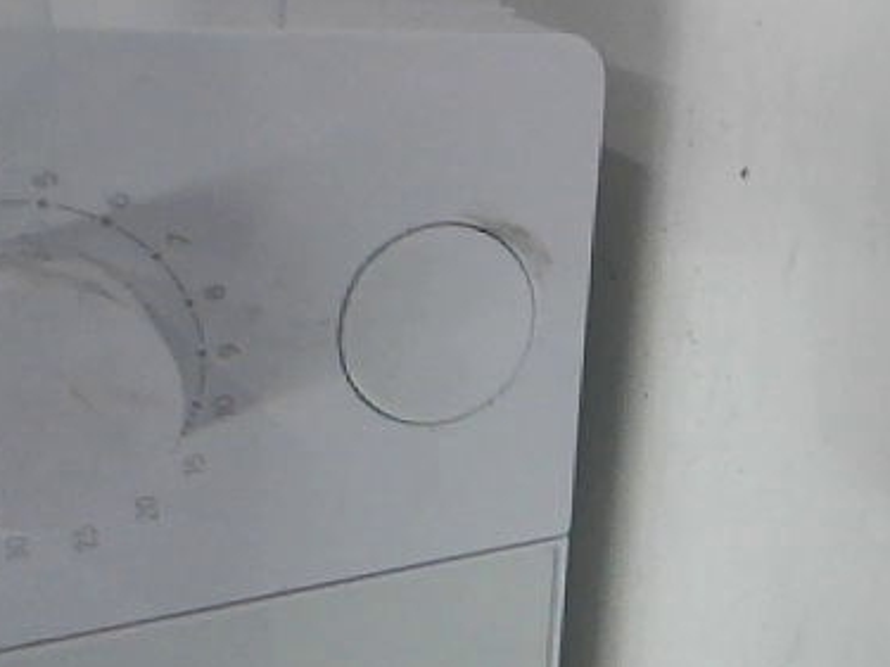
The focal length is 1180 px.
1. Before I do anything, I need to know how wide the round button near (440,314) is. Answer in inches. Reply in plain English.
The width of the round button near (440,314) is 1.3 inches.
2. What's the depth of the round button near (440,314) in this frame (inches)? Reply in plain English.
Seen from the camera, the round button near (440,314) lies at a depth of 7.7 inches.
